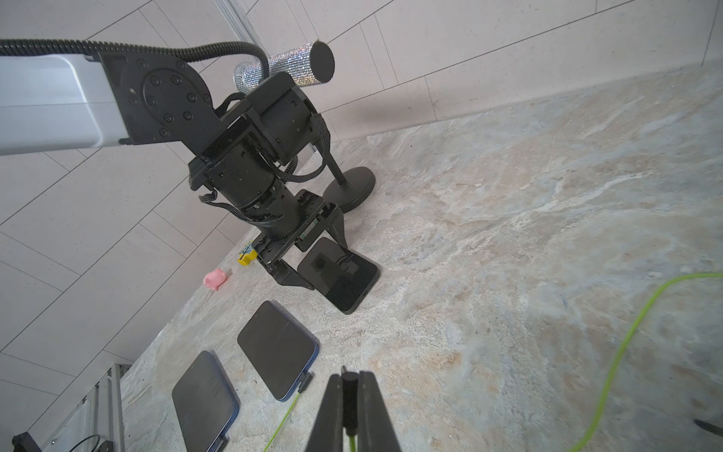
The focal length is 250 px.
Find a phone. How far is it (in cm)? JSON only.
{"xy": [340, 274], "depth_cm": 36.4}
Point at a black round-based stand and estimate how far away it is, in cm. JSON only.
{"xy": [347, 195], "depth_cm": 46.7}
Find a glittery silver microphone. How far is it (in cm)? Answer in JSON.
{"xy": [307, 61], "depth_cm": 29.9}
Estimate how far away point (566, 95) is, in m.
0.359
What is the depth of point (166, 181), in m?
0.586
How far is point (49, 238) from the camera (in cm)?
48.1
